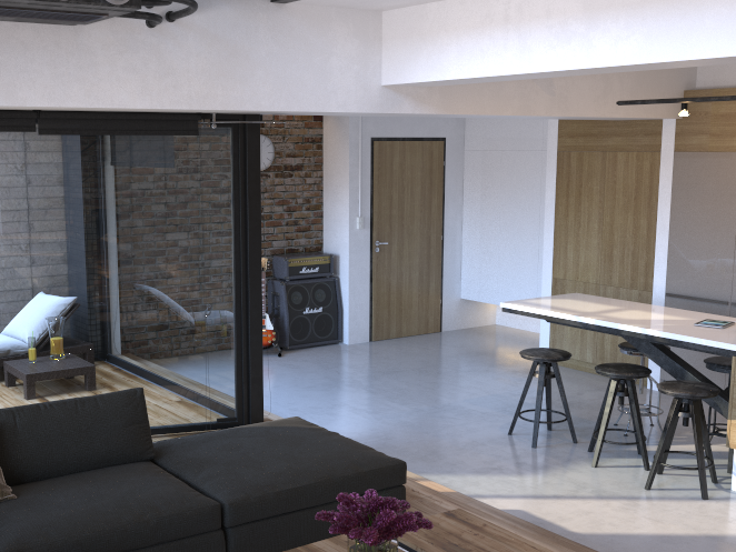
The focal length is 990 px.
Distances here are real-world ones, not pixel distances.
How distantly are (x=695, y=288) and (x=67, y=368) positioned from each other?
4.96m

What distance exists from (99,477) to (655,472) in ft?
11.0

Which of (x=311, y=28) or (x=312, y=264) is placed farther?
(x=312, y=264)

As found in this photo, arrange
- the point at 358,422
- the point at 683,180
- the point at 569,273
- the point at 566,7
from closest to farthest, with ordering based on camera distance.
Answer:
the point at 566,7, the point at 358,422, the point at 683,180, the point at 569,273

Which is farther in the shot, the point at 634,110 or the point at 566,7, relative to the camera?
the point at 634,110

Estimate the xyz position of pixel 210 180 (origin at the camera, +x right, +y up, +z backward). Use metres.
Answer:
(-1.01, 0.61, -6.29)

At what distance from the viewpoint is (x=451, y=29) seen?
5.71 meters

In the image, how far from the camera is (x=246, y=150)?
6304mm

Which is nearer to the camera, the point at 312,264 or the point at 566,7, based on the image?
the point at 566,7

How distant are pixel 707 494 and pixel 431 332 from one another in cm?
527

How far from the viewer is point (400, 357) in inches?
381

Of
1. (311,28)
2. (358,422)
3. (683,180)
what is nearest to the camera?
(311,28)

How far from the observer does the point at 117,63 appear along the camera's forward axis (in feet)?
17.0

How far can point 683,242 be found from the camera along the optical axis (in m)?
8.15

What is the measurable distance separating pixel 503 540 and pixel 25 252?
359cm

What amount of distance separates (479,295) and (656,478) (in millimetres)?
4817

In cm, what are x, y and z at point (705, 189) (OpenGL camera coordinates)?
(264, 68, -795)

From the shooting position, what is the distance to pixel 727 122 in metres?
7.77

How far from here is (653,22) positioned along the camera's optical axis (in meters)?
4.64

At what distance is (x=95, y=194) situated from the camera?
6.05 meters

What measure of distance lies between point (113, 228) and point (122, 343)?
0.74m

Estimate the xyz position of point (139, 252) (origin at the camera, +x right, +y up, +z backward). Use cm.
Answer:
(-145, 15, -619)

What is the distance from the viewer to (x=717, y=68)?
7.98 m
